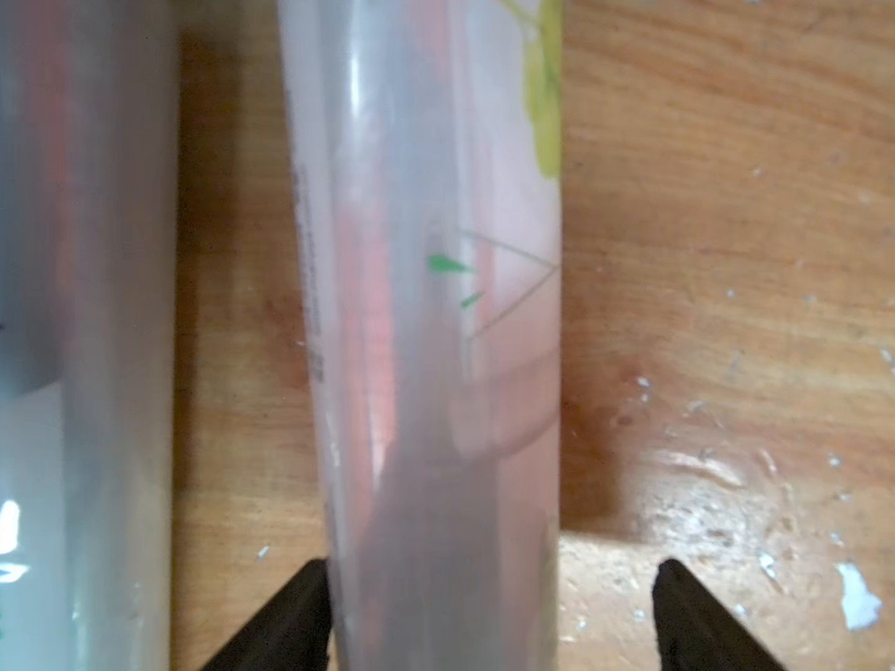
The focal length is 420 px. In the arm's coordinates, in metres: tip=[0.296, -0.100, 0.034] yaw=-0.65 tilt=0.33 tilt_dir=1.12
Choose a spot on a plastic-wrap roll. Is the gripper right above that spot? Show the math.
Plastic-wrap roll: pixel (33, 72)
Spot straight below the gripper: (491, 524)
Error right in the picture ≈ -0.074 m
Error up in the picture ≈ 0.096 m
Picture right, in the arm's axes = (cos(yaw), sin(yaw)) = (cos(-0.65), sin(-0.65)) = (0.796, -0.605)
Picture up, in the arm's axes = (-sin(yaw), cos(yaw)) = (0.605, 0.796)
Move = error right · picture right + error up · picture up = -0.074 · (0.796, -0.605) + 0.096 · (0.605, 0.796) = (-0.001, 0.121) m
Goal = tip + move = (0.296, -0.100) + (-0.001, 0.121) = (0.295, 0.021) m
Length of the move = √((-0.001)² + 0.121²) = 0.121 m
Lined up (within 0.02 m)? 0.121 ≥ 0.02, so no
